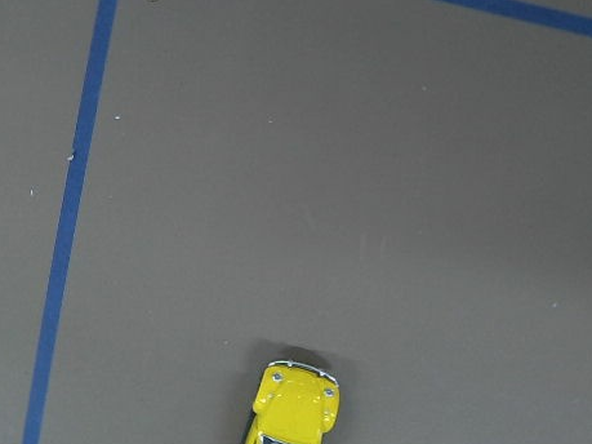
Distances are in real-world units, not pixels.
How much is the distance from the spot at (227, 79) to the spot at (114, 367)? 18.7 cm
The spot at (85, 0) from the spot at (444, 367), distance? 30.0 cm
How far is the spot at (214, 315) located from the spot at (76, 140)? 13.1 cm
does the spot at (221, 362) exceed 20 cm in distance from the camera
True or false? True
